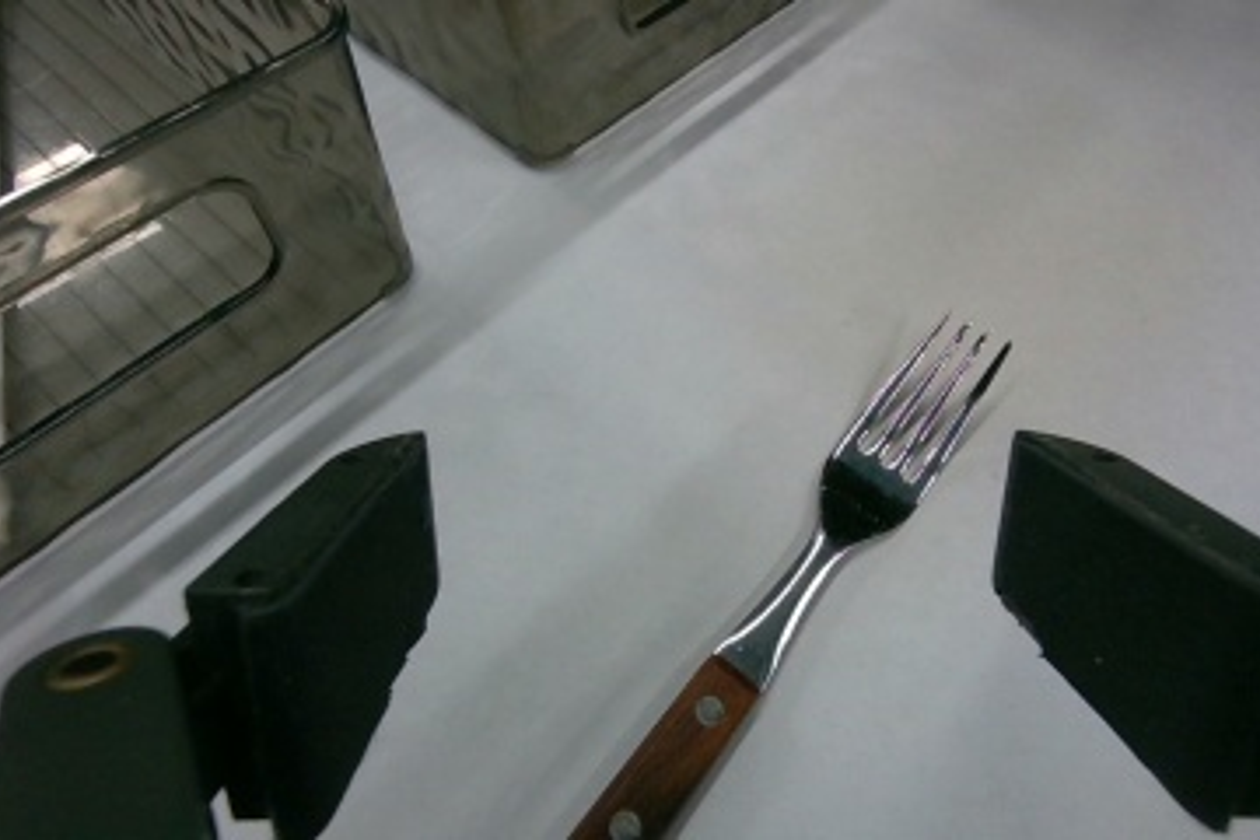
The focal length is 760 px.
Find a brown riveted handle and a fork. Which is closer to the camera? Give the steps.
Brown riveted handle: pixel (698, 733), depth ≈ 15.2 cm
Fork: pixel (890, 453), depth ≈ 19.2 cm
Compare the depths: 15.2 < 19.2
Closer to the camera: brown riveted handle
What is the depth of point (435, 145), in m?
0.24
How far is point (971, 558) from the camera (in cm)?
18.1
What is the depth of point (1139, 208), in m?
0.24
